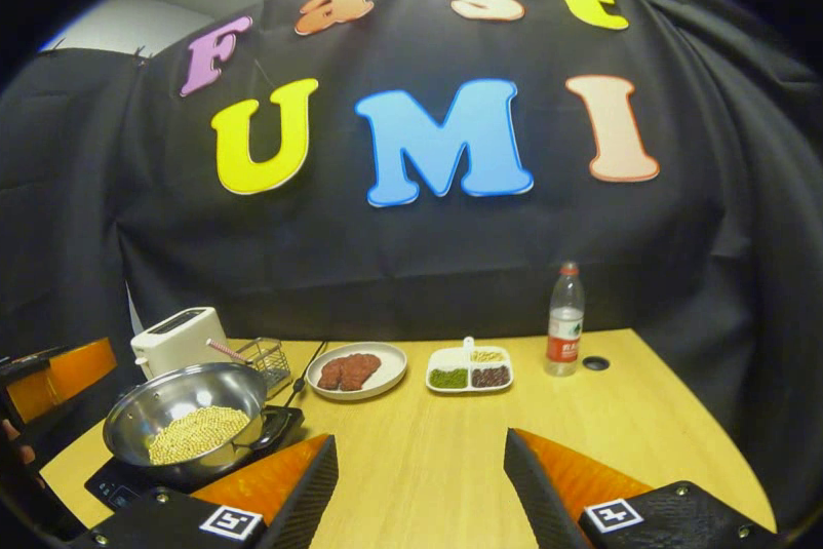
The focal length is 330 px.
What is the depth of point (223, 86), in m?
0.608
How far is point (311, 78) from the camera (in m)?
0.605
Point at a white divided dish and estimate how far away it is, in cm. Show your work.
Pixel: (449, 358)
Edges: (427, 367), (511, 362)
Apparent size = sqrt((511 - 427)^2 + (367 - 362)^2) = 84 px
Physical size ≈ 16.2 cm
Depth = focal length * physical size / apparent size = 330 * 16.2 / 84 = 63.6 cm
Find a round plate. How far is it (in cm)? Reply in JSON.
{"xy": [386, 384], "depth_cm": 56.2}
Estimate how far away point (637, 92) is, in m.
0.470
